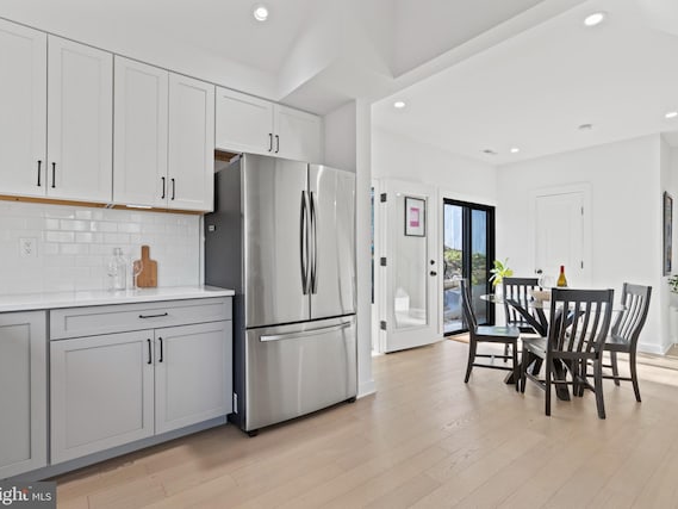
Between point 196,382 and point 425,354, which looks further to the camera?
point 425,354

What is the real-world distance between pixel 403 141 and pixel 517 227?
2.51 metres

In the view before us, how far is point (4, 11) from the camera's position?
2.12 meters

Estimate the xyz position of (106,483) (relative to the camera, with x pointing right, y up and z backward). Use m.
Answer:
(-1.22, -1.21, -2.00)

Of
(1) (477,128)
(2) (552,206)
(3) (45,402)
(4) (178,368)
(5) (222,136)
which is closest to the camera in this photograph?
(3) (45,402)

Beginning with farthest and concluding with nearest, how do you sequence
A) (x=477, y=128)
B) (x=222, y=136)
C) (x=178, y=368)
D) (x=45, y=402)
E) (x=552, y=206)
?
(x=552, y=206) → (x=477, y=128) → (x=222, y=136) → (x=178, y=368) → (x=45, y=402)

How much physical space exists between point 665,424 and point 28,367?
3.97 m

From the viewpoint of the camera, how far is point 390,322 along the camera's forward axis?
4519 mm

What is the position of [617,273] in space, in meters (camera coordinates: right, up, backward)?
(3.71, -0.25, -4.74)

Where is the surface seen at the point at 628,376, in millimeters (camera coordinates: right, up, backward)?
(2858, -1199, -3507)

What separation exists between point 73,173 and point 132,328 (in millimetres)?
1028

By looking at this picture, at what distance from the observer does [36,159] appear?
7.29 ft

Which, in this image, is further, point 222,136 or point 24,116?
point 222,136

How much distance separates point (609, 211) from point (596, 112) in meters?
1.61

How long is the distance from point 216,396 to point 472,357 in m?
2.26

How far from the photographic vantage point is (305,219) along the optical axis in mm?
2738

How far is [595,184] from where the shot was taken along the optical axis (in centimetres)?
495

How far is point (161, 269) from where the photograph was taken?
9.61ft

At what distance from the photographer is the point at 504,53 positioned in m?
2.81

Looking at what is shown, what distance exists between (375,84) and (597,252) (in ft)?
13.4

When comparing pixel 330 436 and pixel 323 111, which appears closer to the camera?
pixel 330 436

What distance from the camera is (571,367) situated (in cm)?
304

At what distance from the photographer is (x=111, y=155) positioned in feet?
8.06
